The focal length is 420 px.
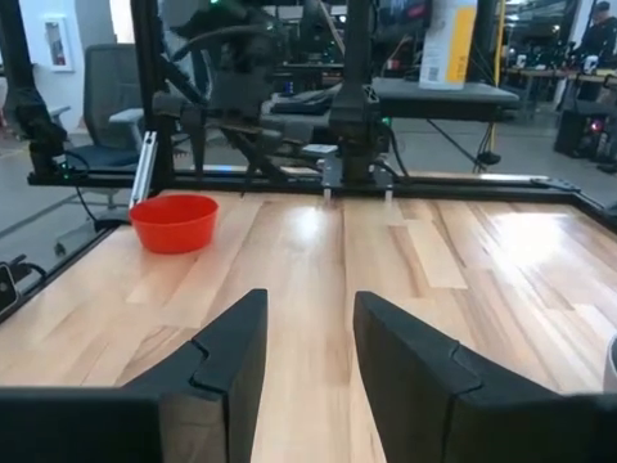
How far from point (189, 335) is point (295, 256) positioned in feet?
0.63

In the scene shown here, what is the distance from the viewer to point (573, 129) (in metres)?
4.05

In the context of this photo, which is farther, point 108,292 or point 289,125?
point 289,125

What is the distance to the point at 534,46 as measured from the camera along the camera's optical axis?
4321 mm

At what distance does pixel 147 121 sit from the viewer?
2.371ft

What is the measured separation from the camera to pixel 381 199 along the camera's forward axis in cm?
74.5

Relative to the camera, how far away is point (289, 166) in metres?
0.94

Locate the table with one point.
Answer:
[309, 315]

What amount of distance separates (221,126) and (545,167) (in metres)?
3.81

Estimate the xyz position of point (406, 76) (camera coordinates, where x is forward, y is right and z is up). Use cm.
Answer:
(112.1, 25.8, 40.9)

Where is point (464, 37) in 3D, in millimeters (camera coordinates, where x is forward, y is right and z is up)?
(1041, 379, 472)

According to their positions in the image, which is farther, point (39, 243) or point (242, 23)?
point (39, 243)

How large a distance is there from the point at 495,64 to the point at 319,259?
1.03 m

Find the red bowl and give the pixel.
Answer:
(174, 221)

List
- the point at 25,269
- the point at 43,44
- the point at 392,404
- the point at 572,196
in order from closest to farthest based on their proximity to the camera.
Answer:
the point at 392,404 → the point at 25,269 → the point at 572,196 → the point at 43,44

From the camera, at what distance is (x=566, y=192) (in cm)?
76.3

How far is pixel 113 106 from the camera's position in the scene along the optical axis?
2.22 meters

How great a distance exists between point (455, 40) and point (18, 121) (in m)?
0.97

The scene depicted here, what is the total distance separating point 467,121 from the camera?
1100 millimetres
